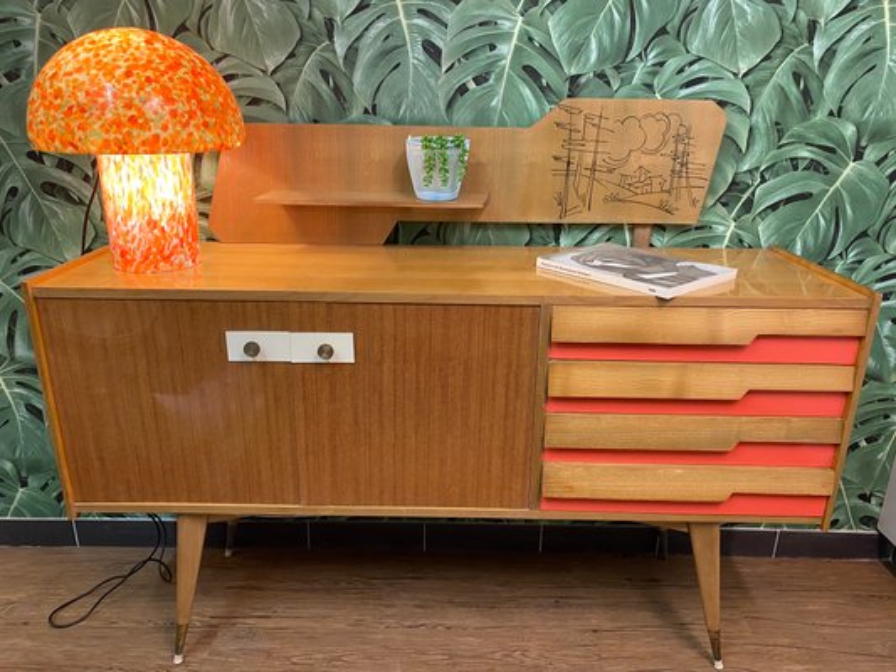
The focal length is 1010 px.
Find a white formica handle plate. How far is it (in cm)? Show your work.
Location: (291, 346)
Edges: (227, 345), (353, 348)
Span in the image = sqrt((353 - 227)^2 + (348 - 345)^2) = 126 px
True span: about 22.9 cm
Depth = focal length * true span / span in the image = 1010 * 22.9 / 126 = 183.6 cm
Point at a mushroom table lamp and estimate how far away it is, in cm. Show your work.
Location: (137, 135)
Edges: (103, 31), (180, 269)
Span in the image = sqrt((180 - 103)^2 + (269 - 31)^2) = 250 px
True span: about 44.5 cm
Depth = focal length * true span / span in the image = 1010 * 44.5 / 250 = 179.8 cm
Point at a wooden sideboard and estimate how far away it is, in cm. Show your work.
Location: (451, 392)
Edges: (47, 385), (854, 399)
Span in the image = sqrt((854 - 47)^2 + (399 - 385)^2) = 807 px
True span: about 150.0 cm
Depth = focal length * true span / span in the image = 1010 * 150.0 / 807 = 187.7 cm
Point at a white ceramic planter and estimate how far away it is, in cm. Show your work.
Location: (437, 173)
Edges: (405, 145), (459, 192)
Span in the image = sqrt((459 - 405)^2 + (192 - 145)^2) = 72 px
True span: about 14.5 cm
Depth = focal length * true span / span in the image = 1010 * 14.5 / 72 = 203.4 cm
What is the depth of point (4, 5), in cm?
207.0
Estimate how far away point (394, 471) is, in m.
1.920
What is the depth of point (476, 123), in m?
2.138
